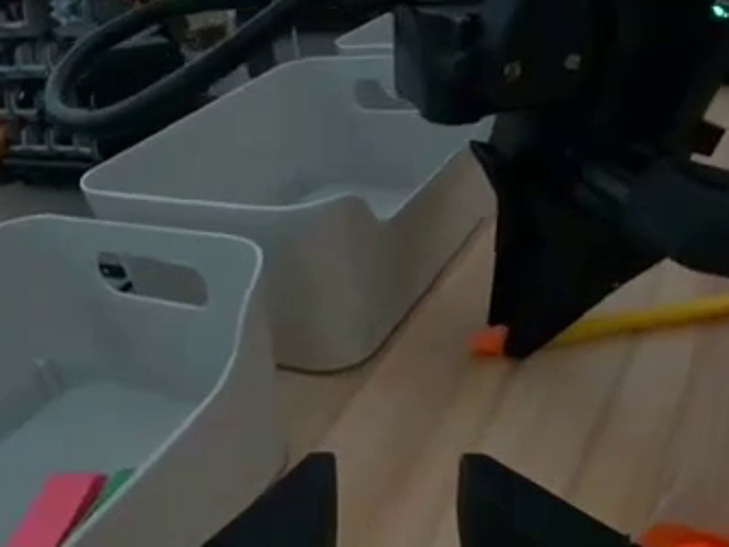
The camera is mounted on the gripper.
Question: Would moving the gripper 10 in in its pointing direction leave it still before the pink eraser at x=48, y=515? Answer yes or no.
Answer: No

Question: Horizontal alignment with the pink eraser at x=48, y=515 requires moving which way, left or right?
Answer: Left

